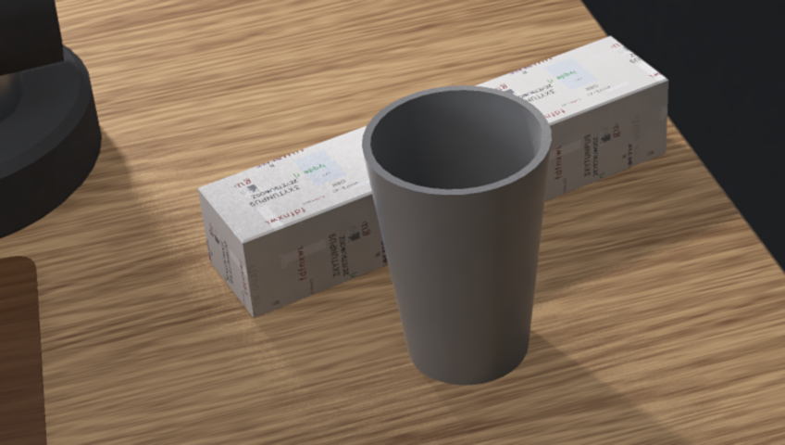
camera depth of the spot at (661, 69):
208.0cm
the spot at (495, 95) z-depth:
62.8cm
nearer the camera, the spot at (77, 112) or the cup at (461, 235):
The cup at (461, 235)
distance the cup at (461, 235) to the spot at (77, 112):
22.6cm
the spot at (380, 140) z-depth:
62.3cm
the spot at (207, 233) distance from viewpoint:
70.2cm
